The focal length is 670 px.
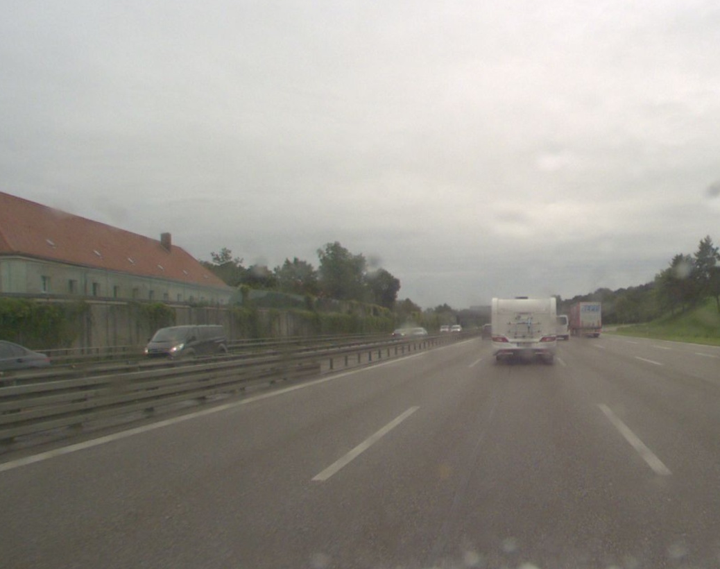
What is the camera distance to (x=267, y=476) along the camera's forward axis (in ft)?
23.2

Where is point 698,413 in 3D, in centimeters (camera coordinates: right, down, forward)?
(552, 207, 998)

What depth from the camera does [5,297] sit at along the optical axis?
142 feet

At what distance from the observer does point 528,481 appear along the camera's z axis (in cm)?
611

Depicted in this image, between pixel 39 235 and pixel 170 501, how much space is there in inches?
2061

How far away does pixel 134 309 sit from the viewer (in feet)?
175

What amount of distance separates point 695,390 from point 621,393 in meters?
1.79

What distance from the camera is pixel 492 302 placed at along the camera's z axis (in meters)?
23.8

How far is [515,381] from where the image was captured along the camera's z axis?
17270 mm

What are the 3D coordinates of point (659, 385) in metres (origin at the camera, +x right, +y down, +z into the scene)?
(7.10, 2.36, 14.77)

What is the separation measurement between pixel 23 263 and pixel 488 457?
4677 centimetres

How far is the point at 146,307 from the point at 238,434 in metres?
45.5

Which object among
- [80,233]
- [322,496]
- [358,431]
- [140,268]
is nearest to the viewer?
[322,496]

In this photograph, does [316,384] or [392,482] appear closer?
[392,482]

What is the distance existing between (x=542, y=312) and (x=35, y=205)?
48.9 meters

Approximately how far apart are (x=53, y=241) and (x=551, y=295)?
42.9 m

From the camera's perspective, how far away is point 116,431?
1091 centimetres

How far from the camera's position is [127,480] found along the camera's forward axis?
23.7ft

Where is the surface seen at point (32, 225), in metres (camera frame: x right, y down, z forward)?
(-22.47, -4.05, 55.92)

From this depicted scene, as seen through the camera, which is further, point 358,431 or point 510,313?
point 510,313

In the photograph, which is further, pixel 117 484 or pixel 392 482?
pixel 117 484

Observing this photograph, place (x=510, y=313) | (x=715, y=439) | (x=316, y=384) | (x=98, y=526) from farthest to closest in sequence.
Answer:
(x=510, y=313), (x=316, y=384), (x=715, y=439), (x=98, y=526)

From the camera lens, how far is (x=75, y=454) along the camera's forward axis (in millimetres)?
9044
